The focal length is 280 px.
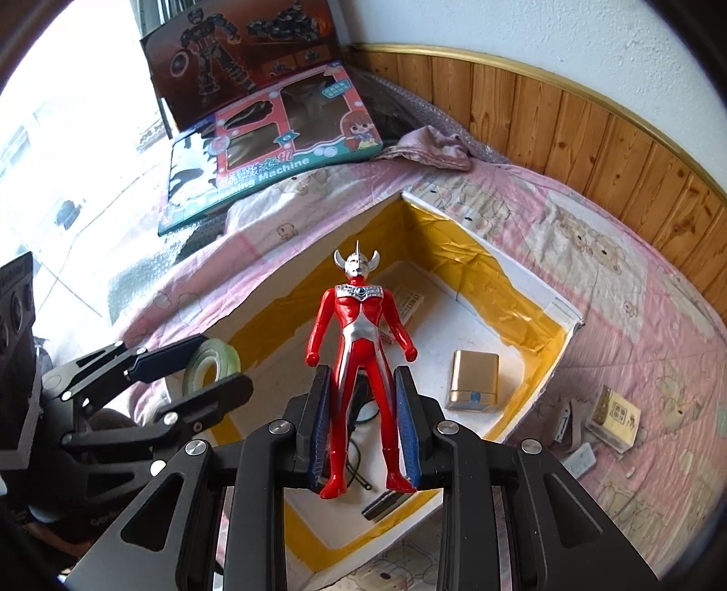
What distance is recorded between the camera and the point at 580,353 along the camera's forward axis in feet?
0.896

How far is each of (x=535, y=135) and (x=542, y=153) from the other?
3.8 centimetres

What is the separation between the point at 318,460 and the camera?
0.075 metres

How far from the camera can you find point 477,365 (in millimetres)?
248

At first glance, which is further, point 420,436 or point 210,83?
point 210,83

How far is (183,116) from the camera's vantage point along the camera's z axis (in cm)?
47.6

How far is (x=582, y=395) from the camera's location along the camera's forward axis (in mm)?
245

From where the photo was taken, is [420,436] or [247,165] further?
[247,165]

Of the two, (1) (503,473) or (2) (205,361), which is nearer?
(1) (503,473)

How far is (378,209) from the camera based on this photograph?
0.923 ft

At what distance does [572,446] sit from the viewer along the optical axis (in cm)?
20.4

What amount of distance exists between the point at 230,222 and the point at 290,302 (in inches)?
10.94

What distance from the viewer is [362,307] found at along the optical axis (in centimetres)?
12.6

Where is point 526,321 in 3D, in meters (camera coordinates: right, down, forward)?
(0.167, 0.020, 0.246)

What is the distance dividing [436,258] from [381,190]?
9.07 inches

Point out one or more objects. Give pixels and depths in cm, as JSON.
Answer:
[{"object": "gold case", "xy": [473, 380], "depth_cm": 24.1}, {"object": "black marker", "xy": [386, 503], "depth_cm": 22.2}, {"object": "tape roll", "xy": [211, 361], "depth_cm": 15.1}]

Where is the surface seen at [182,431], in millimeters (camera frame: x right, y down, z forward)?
(-78, 58, 96)

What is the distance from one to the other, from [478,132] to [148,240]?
748mm
